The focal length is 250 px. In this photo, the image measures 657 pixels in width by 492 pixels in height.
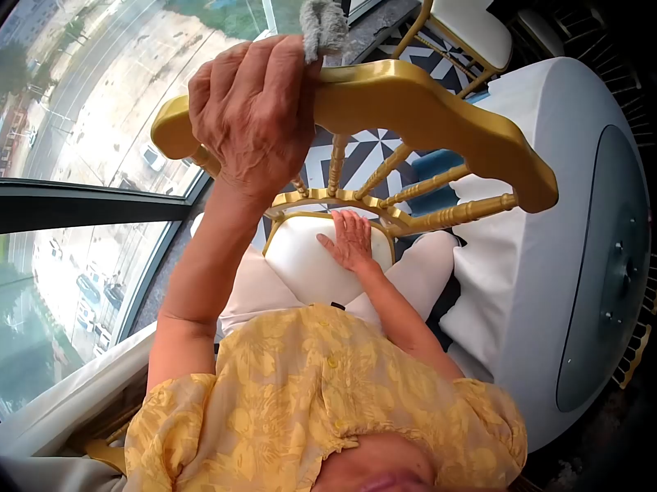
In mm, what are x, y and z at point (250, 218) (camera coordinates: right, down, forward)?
(-70, -24, 220)

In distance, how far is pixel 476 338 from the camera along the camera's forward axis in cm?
48.5

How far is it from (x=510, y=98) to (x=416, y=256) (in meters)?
0.55

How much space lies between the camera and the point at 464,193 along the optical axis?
0.61m

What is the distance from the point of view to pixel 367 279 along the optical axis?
0.54 metres

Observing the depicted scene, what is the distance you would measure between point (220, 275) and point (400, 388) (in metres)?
0.23

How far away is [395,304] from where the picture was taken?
1.578ft

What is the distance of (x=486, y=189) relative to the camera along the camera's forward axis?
0.58 metres

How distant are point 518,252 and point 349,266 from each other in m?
0.37

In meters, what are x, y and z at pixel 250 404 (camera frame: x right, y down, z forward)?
(-0.075, 0.157, 0.203)

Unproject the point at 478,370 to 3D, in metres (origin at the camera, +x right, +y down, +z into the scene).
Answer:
(0.391, 0.323, 0.508)

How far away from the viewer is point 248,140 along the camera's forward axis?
155 millimetres

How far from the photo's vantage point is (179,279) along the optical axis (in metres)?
0.24

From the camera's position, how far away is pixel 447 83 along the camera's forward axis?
1013 mm

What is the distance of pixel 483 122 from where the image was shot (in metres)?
0.17

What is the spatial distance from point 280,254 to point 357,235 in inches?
7.79

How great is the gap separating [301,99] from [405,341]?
43.5 cm
